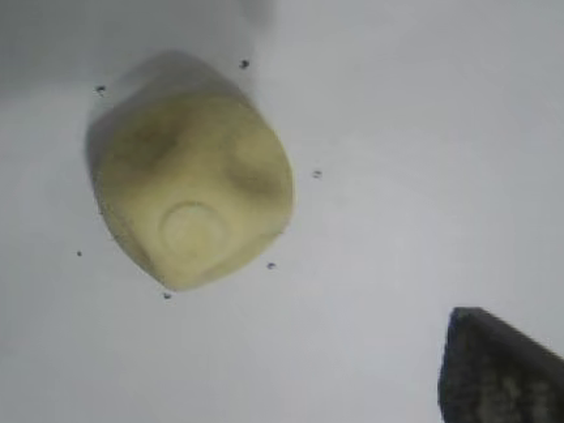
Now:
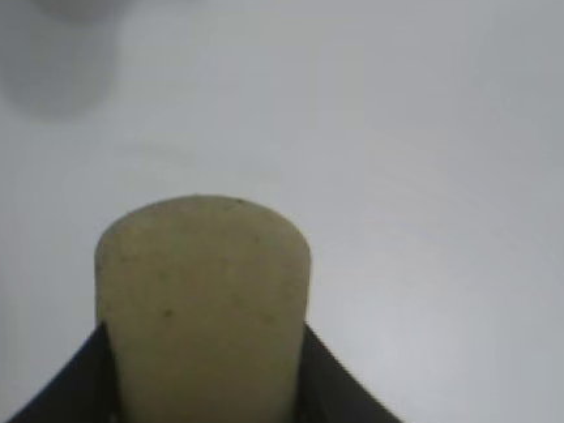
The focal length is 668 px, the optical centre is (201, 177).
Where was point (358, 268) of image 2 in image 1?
out of view
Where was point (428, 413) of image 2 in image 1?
[453, 168]
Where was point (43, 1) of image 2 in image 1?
out of view
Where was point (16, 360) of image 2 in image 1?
out of view
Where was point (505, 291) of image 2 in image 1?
out of view
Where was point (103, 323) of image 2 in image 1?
on the gripper
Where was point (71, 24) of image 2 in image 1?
out of view
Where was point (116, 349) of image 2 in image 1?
on the gripper
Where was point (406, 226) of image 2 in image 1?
out of view
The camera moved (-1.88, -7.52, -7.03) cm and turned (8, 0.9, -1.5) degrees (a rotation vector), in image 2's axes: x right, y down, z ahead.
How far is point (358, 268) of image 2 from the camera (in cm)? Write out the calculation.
In image 1: out of view, so can't triangulate
Estimated depth ≈ 29.7 cm
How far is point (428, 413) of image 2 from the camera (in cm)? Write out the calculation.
In image 1: (453, 168)
Lens distortion: small
With the camera's turn undone = (453, 168) rotated by (-8, -0.9, 1.5) degrees = (442, 268)
Parallax in y = 268 - 413 = -145 px
Pixels from centre = 268 - 177 = 91 px
Depth = (focal length × move down - pixels from centre × move ahead) / parallax = (668 × (-7.52) - 91 × (-7.03)) / (-145) = (-5023.36 - (-639.73)) / (-145) = -4383.63 / (-145) = 30.2 cm
